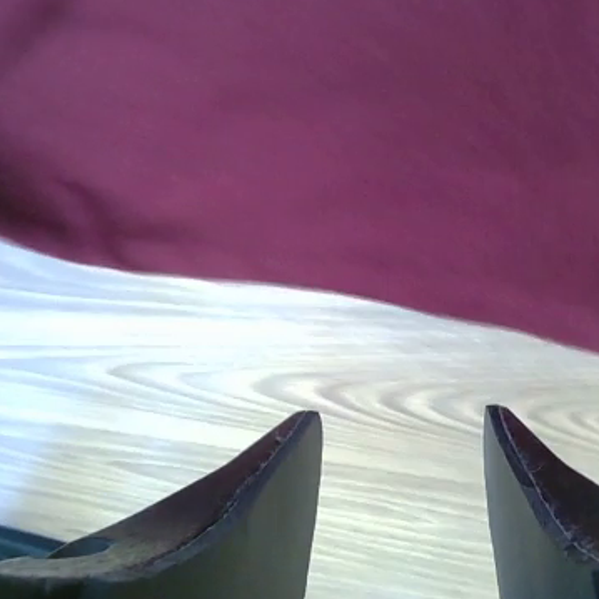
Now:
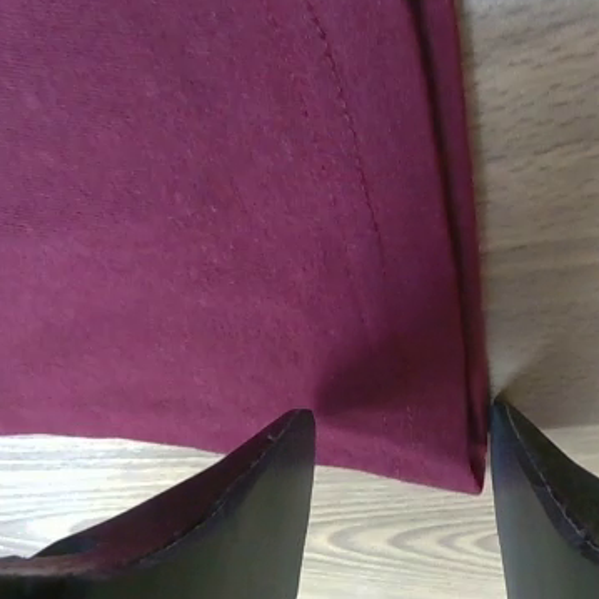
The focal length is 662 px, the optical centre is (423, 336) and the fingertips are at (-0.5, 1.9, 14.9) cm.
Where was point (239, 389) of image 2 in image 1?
[454, 254]
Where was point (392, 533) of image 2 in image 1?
[534, 405]
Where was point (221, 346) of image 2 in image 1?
[454, 215]
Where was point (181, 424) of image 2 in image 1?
[394, 282]
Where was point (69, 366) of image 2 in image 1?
[320, 224]
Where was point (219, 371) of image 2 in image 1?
[443, 237]
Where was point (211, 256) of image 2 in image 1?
[472, 137]
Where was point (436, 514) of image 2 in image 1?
[576, 389]
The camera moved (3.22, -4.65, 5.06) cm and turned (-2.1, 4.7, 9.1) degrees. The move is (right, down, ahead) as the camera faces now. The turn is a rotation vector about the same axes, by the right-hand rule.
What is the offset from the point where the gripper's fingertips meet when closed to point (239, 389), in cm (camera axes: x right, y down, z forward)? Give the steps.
In image 1: (454, 254)
Lens distortion: small
Without the rotation = (454, 254) rotated by (2.1, -4.7, -9.1) degrees = (385, 230)
Shift in y = 230 - 389 = -159 px
Pixels from centre = 230 - 336 = -106 px
Depth = (focal length × move down - pixels from centre × move ahead) / shift = (662 × (-4.65) - (-106) × 5.06) / (-159) = (-3078.3 - (-536.36)) / (-159) = -2541.94 / (-159) = 16.0 cm
Right of the camera = (x - centre x) × depth / focal length = (239 - 423) × 16.0 / 662 = -4.4 cm
Down from the camera = (y - centre y) × depth / focal length = (389 - 336) × 16.0 / 662 = 1.3 cm
Offset = (right, down, depth) - fingertips = (-4.4, 1.3, 16.0) - (-0.5, 1.9, 14.9) = (-3.9, -0.6, 1.1) cm
If I closed now, would that point be between the fingertips? maybe
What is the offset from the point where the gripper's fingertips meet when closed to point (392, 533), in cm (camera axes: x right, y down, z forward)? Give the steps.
In image 1: (534, 405)
Lens distortion: small
Without the rotation = (534, 405) rotated by (2.1, -4.7, -9.1) degrees = (486, 366)
Shift in y = 366 - 533 = -167 px
Pixels from centre = 366 - 336 = 30 px
Depth = (focal length × move down - pixels from centre × move ahead) / shift = (662 × (-4.65) - 30 × 5.06) / (-167) = (-3078.3 - 151.8) / (-167) = -3230.1 / (-167) = 19.3 cm
Right of the camera = (x - centre x) × depth / focal length = (392 - 423) × 19.3 / 662 = -0.9 cm
Down from the camera = (y - centre y) × depth / focal length = (533 - 336) × 19.3 / 662 = 5.7 cm
Offset = (right, down, depth) - fingertips = (-0.9, 5.7, 19.3) - (-0.5, 1.9, 14.9) = (-0.4, 3.8, 4.4) cm
If I closed now, would that point be between the fingertips? no
